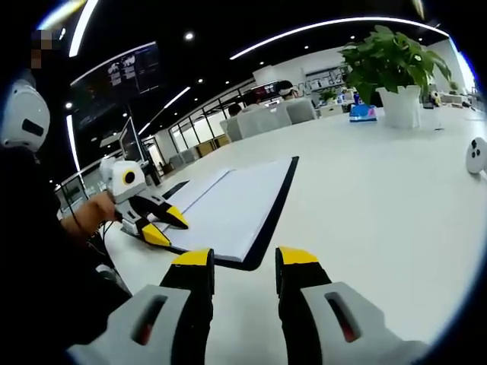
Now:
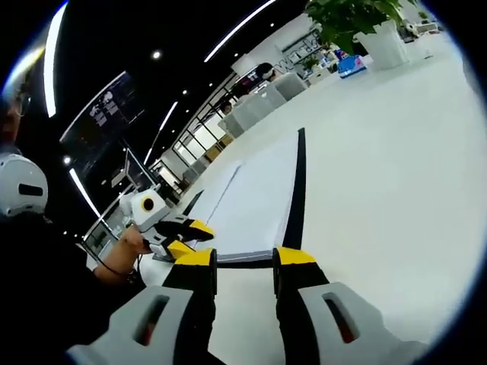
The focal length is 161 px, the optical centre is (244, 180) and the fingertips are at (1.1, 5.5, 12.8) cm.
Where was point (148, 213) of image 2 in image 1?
[127, 186]
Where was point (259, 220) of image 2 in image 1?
[235, 228]
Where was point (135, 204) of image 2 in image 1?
[116, 173]
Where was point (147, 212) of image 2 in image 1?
[126, 185]
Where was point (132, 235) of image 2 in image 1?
[104, 201]
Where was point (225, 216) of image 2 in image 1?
[203, 213]
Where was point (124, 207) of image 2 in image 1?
[104, 170]
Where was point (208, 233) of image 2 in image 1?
[183, 223]
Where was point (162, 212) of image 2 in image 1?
[139, 187]
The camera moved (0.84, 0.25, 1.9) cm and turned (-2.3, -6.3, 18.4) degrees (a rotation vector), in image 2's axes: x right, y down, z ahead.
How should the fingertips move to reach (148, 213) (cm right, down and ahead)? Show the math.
In image 1: (127, 186)
Lens distortion: too large to triangulate
Depth ≈ 23.1 cm
Right of the camera ≈ -16.0 cm
Down from the camera ≈ 5.6 cm
From the fingertips = (right, down, depth) - fingertips = (-16.0, 5.6, 23.1) - (1.1, 5.5, 12.8) = (-17.1, 0.1, 10.3) cm
Is that point where the fingertips would close? no
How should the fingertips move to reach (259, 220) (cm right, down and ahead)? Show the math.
In image 1: (235, 228)
Lens distortion: small
Corrected for the turn = (235, 228) rotated by (2.3, 6.3, -18.4) degrees = (267, 219)
Shift in x = 267 - 259 = 8 px, too small to triangulate
Depth ≈ 19.5 cm
Right of the camera ≈ 1.9 cm
Down from the camera ≈ 5.1 cm
From the fingertips = (right, down, depth) - fingertips = (1.9, 5.1, 19.5) - (1.1, 5.5, 12.8) = (0.8, -0.4, 6.7) cm
Is that point where the fingertips would close? no
